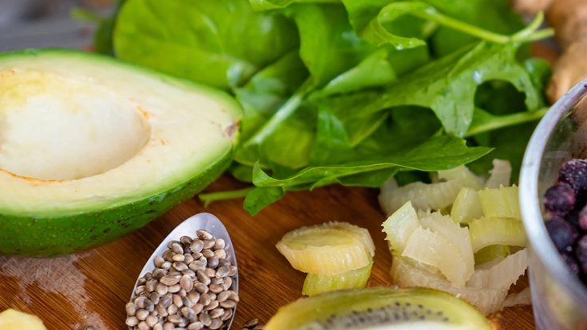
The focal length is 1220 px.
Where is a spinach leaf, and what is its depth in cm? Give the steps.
Position in the image: (200, 33)
Opposite edges: (117, 22), (295, 44)
Apparent size = sqrt((295 - 117)**2 + (44 - 22)**2) = 179 px
Physical size ~ 6.3 cm
Distance = focal length * physical size / apparent size = 1220 * 6.3 / 179 = 42.9 cm
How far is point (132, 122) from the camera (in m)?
0.390
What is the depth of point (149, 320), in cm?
35.5
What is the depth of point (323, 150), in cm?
41.8
